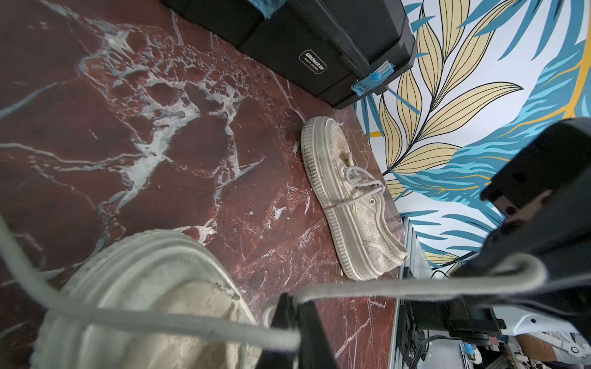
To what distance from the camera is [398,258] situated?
11.59 inches

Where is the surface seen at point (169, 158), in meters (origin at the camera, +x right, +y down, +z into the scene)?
(-0.104, -0.020, 0.172)

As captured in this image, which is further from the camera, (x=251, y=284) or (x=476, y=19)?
(x=476, y=19)

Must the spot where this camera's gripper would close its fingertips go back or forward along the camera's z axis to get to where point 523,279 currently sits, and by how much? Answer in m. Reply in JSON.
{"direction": "back", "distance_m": 0.023}

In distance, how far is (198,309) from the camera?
11.6cm

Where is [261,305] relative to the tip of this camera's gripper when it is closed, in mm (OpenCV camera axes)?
(-32, 58, 102)

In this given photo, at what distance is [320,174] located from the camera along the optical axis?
0.303 metres

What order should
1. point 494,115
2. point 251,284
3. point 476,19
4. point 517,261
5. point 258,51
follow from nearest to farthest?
point 517,261
point 251,284
point 258,51
point 476,19
point 494,115

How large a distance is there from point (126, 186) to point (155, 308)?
0.289ft

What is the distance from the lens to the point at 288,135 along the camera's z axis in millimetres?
314

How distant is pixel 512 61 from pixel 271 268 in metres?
0.657

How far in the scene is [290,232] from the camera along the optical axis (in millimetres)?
255

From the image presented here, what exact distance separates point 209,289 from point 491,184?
196mm

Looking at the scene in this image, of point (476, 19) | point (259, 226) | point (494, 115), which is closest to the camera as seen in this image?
point (259, 226)

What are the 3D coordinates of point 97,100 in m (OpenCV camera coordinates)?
(-0.140, -0.055, 0.146)

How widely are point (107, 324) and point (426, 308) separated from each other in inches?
20.19

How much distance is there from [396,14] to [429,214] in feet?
1.879

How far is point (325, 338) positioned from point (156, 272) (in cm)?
8.5

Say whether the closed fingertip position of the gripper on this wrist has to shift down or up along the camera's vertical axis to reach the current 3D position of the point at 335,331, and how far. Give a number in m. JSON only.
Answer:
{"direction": "down", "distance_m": 0.128}

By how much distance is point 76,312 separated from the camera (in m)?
0.085

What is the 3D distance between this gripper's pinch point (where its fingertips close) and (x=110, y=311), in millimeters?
79

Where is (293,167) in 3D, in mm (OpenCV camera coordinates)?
(-2, -22, 299)

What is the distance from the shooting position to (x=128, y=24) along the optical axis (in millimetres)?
179

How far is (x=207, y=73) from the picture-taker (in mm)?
229

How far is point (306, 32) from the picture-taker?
10.51 inches

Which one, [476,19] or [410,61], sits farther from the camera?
[476,19]

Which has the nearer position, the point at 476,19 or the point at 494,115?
the point at 476,19
